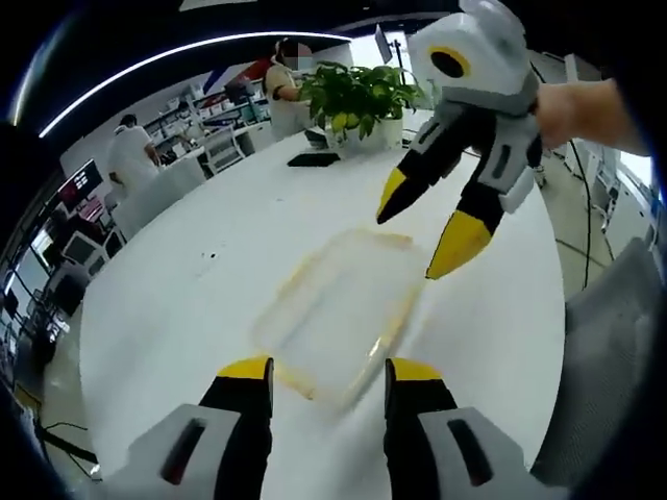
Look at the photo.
### What's the z-distance of the point at x=258, y=348 from the camera in centimeters? Round it. Return JSON.
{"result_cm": 24}

### Is the white table at pixel x=188, y=302 nearer the camera than the point at x=237, y=135, or is it the reverse? Return JSON.
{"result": "white table at pixel x=188, y=302"}

### The potted plant at pixel x=360, y=96 vs the point at x=512, y=203: is the first one nearer the camera? Return JSON.
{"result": false}

### What distance is the point at x=360, y=101 from the camera at in centimeters? Round it. Return JSON.
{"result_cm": 50}

### Is the point at x=285, y=359 more in the foreground than the point at x=340, y=396? Return JSON.
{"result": false}

### distance from camera to the point at x=480, y=392 in centimeters? Round it. Return JSON.
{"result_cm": 15}

### If you stretched a string from the potted plant at pixel x=360, y=96 straight to the white table at pixel x=188, y=302, how long would it be in centimeters? Round it. Return JSON.
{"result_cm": 65}

### How far off is the point at x=480, y=392 from the point at x=340, y=396 in centimeters? Round it. Return JSON.
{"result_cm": 14}

